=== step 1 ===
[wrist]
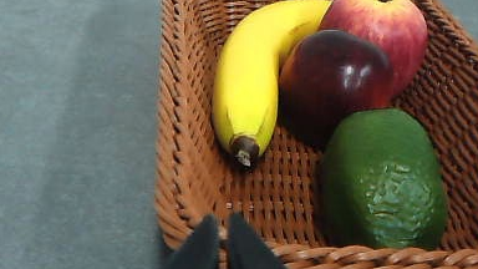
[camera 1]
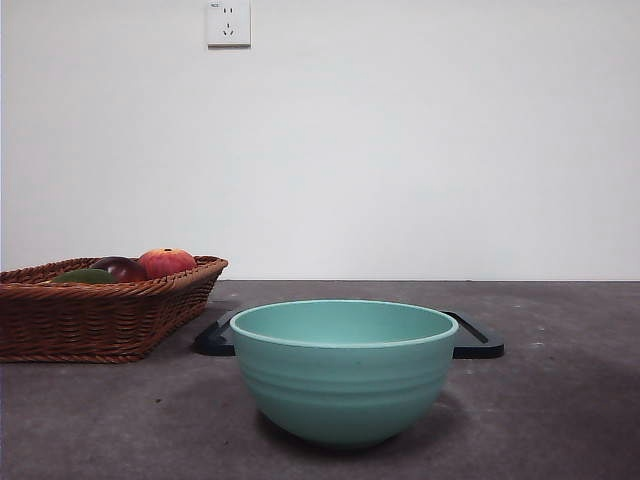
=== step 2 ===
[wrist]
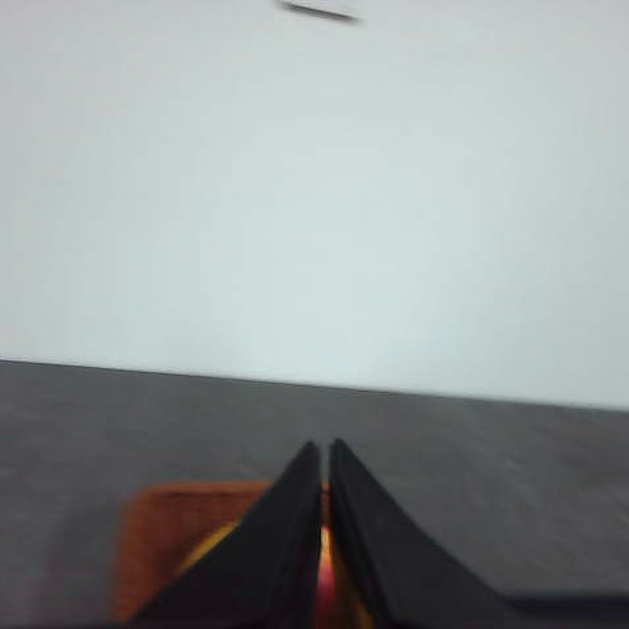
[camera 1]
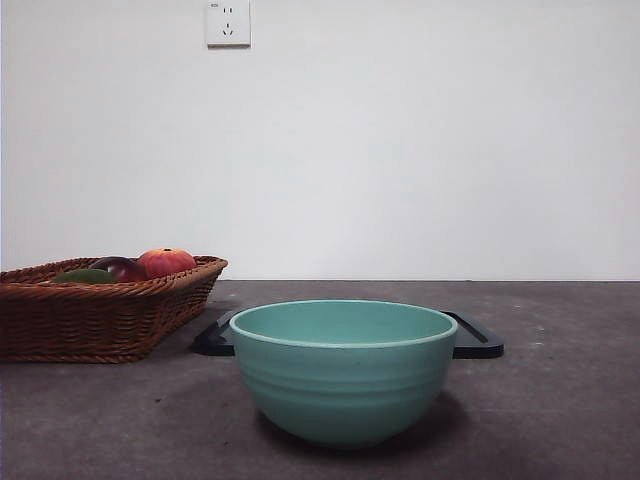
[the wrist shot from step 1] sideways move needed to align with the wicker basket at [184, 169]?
0.016m to the left
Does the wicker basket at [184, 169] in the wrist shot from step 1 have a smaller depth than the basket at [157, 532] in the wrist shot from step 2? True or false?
True
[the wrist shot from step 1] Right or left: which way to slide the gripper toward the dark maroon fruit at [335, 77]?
Right
